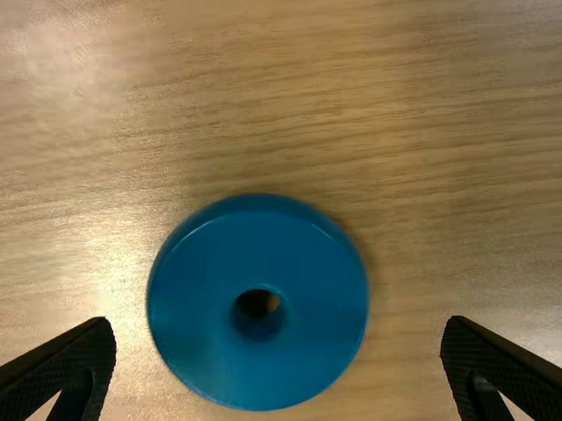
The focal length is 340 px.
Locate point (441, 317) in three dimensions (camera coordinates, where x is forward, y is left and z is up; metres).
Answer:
(0.120, -0.059, -0.038)

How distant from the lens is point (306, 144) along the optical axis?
10.9cm

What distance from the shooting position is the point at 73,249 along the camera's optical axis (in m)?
0.113

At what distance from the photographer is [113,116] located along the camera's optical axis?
4.19 inches

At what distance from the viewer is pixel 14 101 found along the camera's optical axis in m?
0.105

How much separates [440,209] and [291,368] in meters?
0.070

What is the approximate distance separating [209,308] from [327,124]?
0.066 meters

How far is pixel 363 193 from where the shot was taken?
112 millimetres

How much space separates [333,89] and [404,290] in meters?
0.072

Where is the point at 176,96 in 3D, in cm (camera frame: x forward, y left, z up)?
(10.6, 3.1, 3.6)

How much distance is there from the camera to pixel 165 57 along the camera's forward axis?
0.104m

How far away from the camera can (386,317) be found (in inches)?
4.71

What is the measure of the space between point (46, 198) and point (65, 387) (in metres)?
0.063

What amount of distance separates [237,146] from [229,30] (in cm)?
3.5

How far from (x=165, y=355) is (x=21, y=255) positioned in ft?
0.203

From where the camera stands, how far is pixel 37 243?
0.371 feet

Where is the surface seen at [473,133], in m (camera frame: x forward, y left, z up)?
(0.109, -0.064, 0.025)

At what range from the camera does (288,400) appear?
0.102 m
